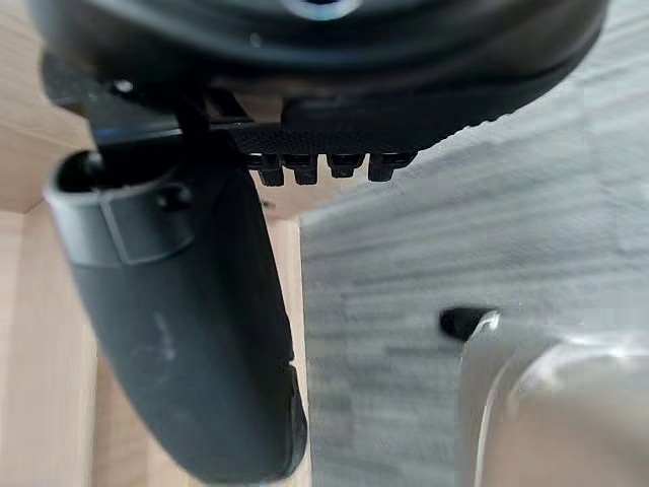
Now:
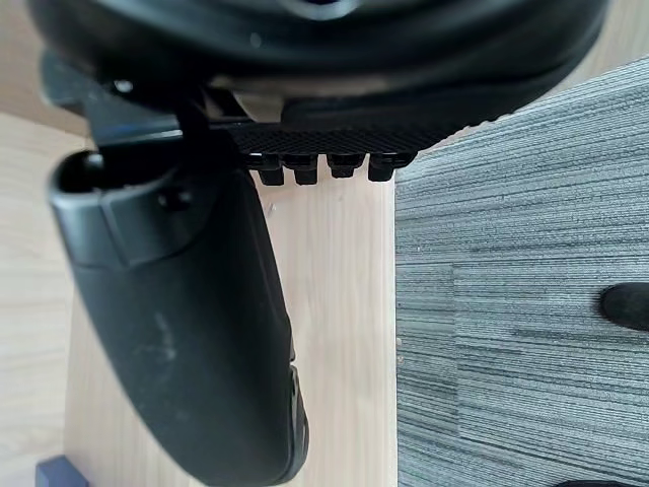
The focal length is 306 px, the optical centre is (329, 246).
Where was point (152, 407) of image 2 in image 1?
on the gripper
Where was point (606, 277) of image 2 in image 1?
[444, 300]
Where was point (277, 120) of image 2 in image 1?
on the gripper
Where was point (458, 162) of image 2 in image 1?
[342, 211]
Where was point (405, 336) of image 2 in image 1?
[312, 359]
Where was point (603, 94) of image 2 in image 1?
[434, 156]
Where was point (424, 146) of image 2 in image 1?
on the gripper
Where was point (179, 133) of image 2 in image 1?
on the gripper
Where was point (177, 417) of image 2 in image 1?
on the gripper
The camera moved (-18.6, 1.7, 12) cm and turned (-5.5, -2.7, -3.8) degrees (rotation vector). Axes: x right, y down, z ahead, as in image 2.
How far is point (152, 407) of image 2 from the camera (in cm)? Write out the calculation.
Match in image 1: it moves with the camera, so can't triangulate
Depth ≈ 6.3 cm
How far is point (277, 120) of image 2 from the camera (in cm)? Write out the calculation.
Match in image 1: it moves with the camera, so can't triangulate
Depth ≈ 5.6 cm
